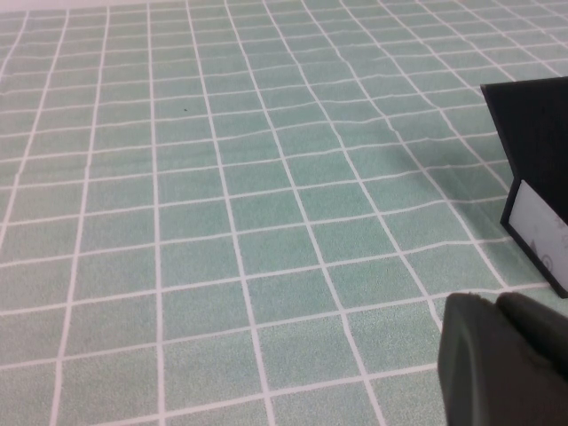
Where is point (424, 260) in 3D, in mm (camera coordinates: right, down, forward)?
(87, 24, 326)

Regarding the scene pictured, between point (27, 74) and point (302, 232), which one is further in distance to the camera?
point (27, 74)

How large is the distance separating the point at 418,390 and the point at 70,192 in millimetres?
279

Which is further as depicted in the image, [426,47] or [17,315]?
[426,47]

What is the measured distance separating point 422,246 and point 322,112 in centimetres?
18.3

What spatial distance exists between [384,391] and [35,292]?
0.21 m

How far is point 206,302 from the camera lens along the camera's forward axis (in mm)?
309

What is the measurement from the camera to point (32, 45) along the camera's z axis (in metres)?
0.62

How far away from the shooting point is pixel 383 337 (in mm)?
284

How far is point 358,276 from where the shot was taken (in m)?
0.32

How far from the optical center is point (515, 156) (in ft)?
1.06

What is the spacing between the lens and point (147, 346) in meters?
0.29

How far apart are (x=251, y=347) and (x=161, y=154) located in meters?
0.21

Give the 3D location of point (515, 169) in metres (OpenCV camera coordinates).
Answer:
(0.140, -0.031, 0.323)

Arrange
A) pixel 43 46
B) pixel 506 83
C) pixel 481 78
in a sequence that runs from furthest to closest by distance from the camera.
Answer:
pixel 43 46, pixel 481 78, pixel 506 83

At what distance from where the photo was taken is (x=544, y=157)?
32.1 centimetres

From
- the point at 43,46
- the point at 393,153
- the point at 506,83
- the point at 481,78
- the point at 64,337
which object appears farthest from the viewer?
the point at 43,46

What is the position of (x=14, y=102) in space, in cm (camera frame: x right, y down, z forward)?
(-25.1, -11.2, 51.1)

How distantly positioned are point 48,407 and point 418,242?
22.7 cm

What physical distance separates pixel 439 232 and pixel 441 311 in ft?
0.21

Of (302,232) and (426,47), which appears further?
(426,47)

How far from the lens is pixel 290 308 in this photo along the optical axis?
303mm

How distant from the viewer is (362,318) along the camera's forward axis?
295 mm
